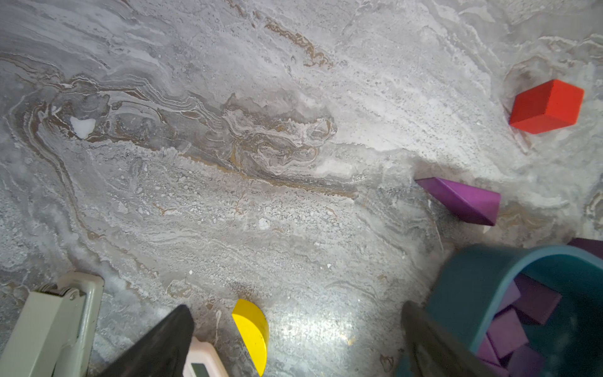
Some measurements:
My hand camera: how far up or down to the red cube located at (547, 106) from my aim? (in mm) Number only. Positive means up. +69
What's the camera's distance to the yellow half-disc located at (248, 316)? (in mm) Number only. 170
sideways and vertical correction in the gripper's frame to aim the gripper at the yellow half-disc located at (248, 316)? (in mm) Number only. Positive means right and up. [-39, -72]
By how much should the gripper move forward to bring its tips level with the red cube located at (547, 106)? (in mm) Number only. 124
